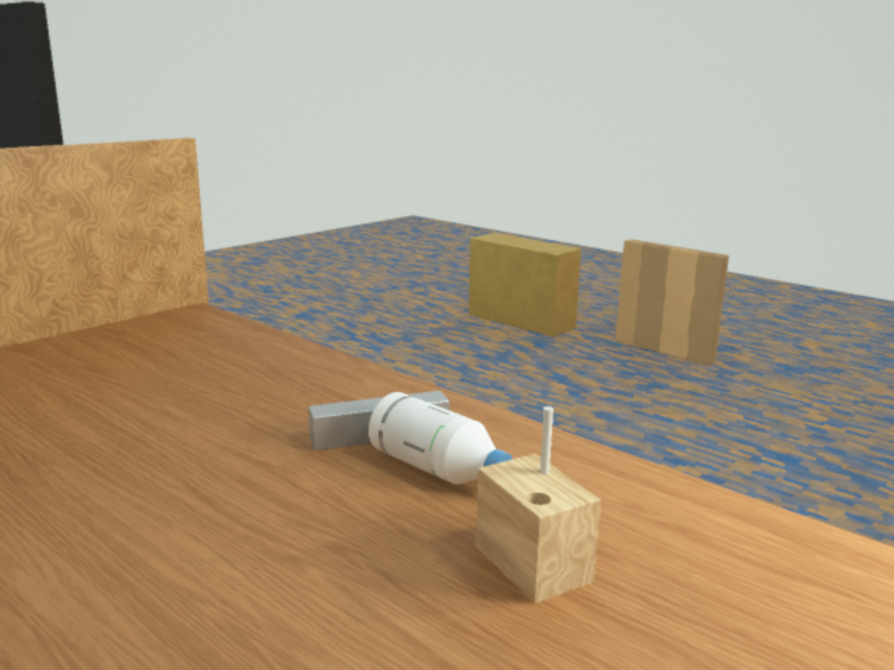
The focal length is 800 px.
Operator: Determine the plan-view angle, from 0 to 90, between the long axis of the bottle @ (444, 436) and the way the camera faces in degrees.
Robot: 48
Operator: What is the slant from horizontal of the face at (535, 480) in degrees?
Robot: 1
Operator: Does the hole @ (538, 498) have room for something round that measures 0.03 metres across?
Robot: no
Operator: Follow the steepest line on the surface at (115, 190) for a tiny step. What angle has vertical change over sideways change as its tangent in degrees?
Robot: 90
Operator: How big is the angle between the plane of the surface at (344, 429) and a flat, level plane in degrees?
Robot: 90
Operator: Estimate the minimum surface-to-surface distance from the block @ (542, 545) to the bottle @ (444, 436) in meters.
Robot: 0.05
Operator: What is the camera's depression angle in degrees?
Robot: 18
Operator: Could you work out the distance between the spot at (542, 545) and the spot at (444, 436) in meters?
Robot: 0.19
